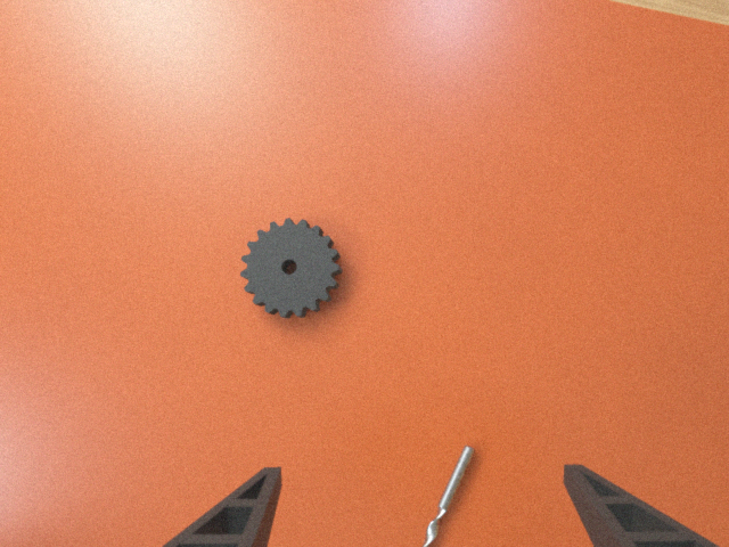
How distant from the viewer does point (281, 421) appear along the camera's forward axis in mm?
252

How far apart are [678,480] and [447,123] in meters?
0.182

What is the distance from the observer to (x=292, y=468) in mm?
248

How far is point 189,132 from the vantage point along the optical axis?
0.280 m

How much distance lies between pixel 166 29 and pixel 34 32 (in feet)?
0.239

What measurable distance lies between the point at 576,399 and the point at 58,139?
277 millimetres

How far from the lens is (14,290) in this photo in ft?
0.907

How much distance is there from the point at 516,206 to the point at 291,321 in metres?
0.115

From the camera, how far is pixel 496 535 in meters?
0.235

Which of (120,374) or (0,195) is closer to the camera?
(120,374)

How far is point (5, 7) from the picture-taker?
30.3cm

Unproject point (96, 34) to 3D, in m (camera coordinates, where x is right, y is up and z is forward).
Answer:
(-0.139, 0.124, 0.295)

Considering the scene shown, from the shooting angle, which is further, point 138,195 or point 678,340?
point 138,195

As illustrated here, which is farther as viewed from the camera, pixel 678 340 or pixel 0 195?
pixel 0 195

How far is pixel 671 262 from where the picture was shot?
0.805 ft

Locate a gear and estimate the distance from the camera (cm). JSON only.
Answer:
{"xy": [277, 260], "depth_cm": 25.5}

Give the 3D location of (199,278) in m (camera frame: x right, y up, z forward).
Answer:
(-0.077, -0.002, 0.267)

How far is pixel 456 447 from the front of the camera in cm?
24.3
